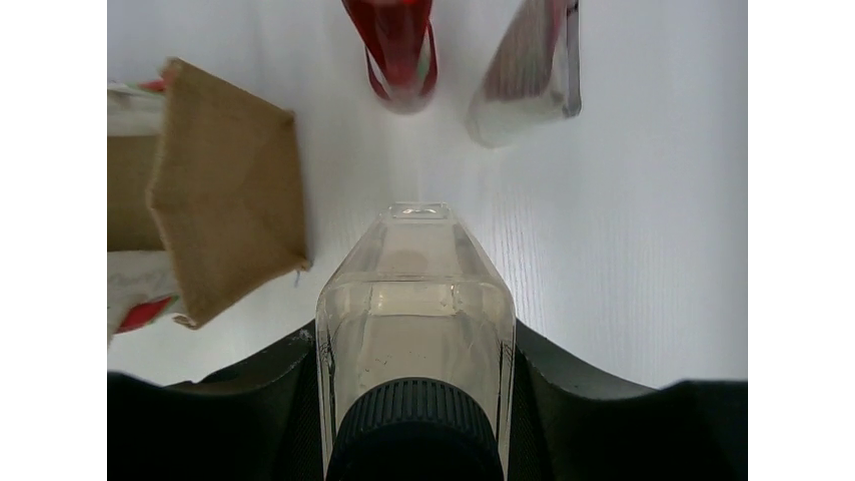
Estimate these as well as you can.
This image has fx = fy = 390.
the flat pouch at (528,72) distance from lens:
18.8 centimetres
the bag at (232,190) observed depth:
24.1 centimetres
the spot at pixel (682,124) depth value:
33.5 centimetres
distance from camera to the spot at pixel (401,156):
34.0 centimetres
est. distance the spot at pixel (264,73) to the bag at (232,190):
14.7 centimetres
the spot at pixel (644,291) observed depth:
34.9 centimetres
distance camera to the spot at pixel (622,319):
35.2 centimetres
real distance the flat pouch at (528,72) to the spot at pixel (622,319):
25.7 centimetres
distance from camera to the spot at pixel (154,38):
32.9 centimetres
